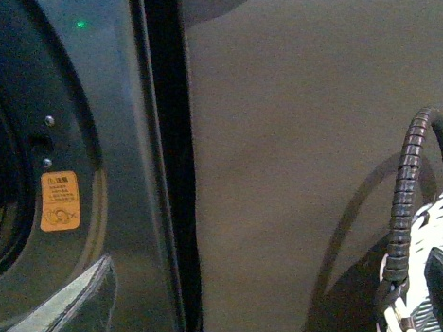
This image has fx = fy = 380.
| deeper of the dark handle at (406, 191) and the washing machine at (118, 134) | The washing machine |
| pixel (179, 61) → the dark handle at (406, 191) length | 20.1 cm |
| far object pixel (430, 271) vs pixel (284, 57) | Pixel (284, 57) |
| depth at pixel (283, 273) | 38.5 cm |
| pixel (179, 61) camera depth | 31.1 cm |
| depth at pixel (84, 132) | 30.2 cm |
